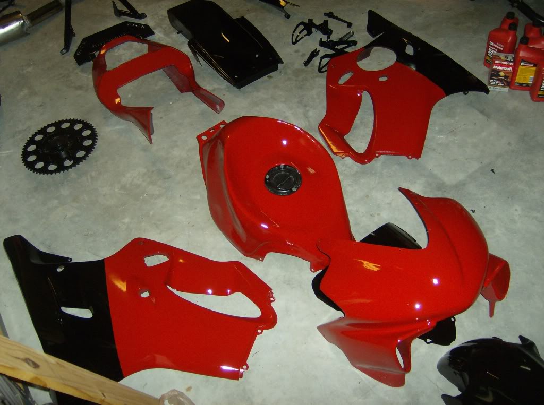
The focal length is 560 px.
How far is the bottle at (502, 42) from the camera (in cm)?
225.0
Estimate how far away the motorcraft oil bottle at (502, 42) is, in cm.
225.0
